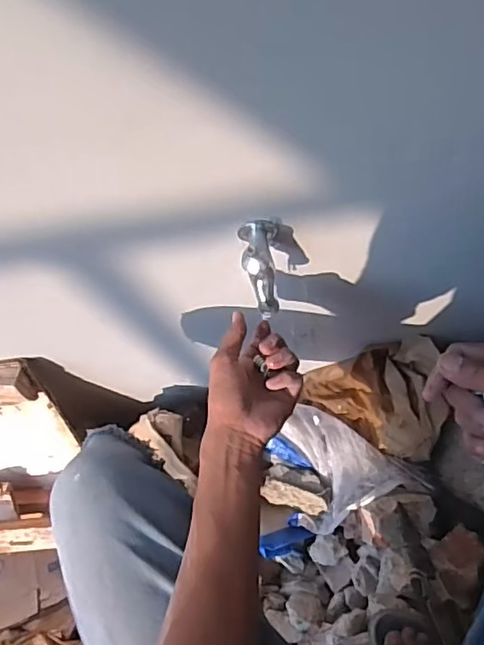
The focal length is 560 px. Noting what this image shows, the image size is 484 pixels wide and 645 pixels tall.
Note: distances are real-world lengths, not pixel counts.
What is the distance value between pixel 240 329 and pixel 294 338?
272 mm

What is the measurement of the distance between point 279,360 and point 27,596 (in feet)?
2.192

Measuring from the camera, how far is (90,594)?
0.460 metres

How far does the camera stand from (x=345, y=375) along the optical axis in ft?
3.001

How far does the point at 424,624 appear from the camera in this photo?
24.56 inches

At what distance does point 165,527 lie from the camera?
0.479 meters

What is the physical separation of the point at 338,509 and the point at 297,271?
410mm

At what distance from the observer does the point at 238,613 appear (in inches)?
15.86

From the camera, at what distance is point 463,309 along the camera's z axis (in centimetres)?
77.6

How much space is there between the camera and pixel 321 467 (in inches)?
34.91

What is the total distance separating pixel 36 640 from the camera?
787 millimetres

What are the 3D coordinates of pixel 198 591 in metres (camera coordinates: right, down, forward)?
(-0.035, 0.210, 0.403)

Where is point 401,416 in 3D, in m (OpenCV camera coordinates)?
(0.243, 0.143, 0.816)

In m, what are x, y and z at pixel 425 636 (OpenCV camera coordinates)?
(0.233, 0.392, 0.617)

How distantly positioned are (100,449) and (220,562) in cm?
16.9

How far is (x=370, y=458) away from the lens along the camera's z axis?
840 millimetres
